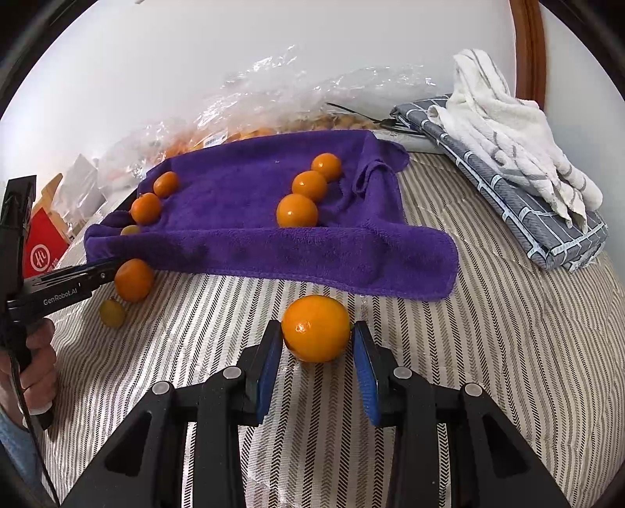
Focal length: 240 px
With +z pointing forward from the camera, does the large orange near x=134, y=279 have the lesser z coordinate compared with the small orange fruit near x=315, y=327?
no
Suppose a hand passes sideways just in front of the lens, blocking the large orange near x=134, y=279 later than the small orange fruit near x=315, y=327. From which side, left or right, did it enter?
right
Which way should a virtual pan shift the view, left or right, so that the small yellow-green fruit near x=112, y=312 drifts toward the edge?
right
If the camera were pointing due north, would the small yellow-green fruit near x=112, y=312 be east or west of the small orange fruit near x=315, y=327?
west
Does reaching the large orange near x=134, y=279 with the camera take a longer move than reaching the small orange fruit near x=315, y=327?
yes
